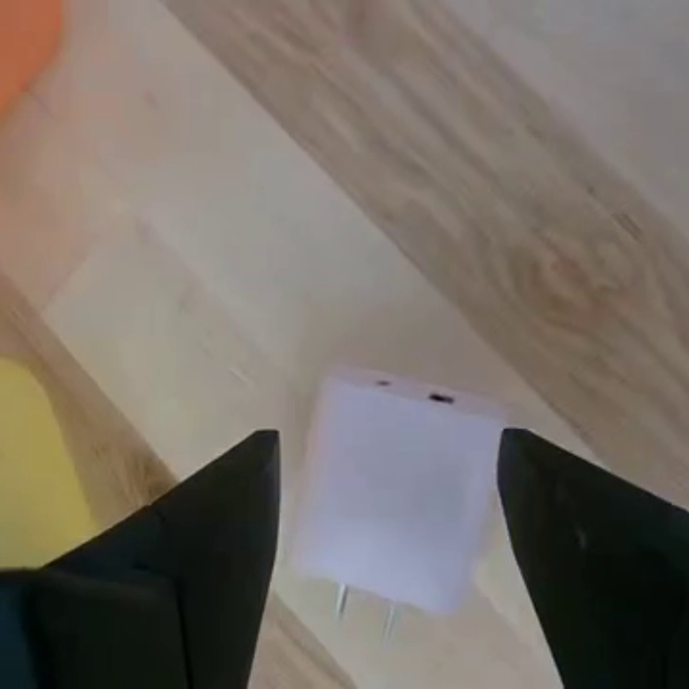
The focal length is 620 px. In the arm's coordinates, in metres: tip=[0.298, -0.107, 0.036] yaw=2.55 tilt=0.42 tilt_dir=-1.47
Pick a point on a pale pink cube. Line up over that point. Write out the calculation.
Pale pink cube: at (393, 504)
Spot straight below the gripper: (411, 444)
Error right in the picture ≈ -0.003 m
Error up in the picture ≈ -0.013 m
Picture right, in the arm's axes = (cos(yaw), sin(yaw)) = (cos(2.55), sin(2.55)) = (-0.830, 0.558)
Picture up, in the arm's axes = (-sin(yaw), cos(yaw)) = (-0.558, -0.830)
Move = error right × picture right + error up × picture up = -0.003 × (-0.830, 0.558) + (-0.013) × (-0.558, -0.830) = (0.010, 0.009) m
Goal = tip + move = (0.298, -0.107) + (0.010, 0.009) = (0.308, -0.098) m
Distance to move = √(0.010² + 0.009²) = 0.013 m
Lined up before moving (within 0.02 m)? 0.013 < 0.02, so yes
